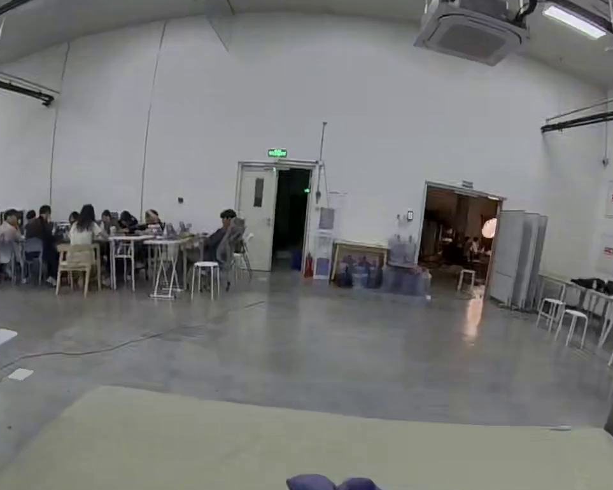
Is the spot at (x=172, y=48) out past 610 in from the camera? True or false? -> false
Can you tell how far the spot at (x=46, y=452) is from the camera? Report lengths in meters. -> 0.703
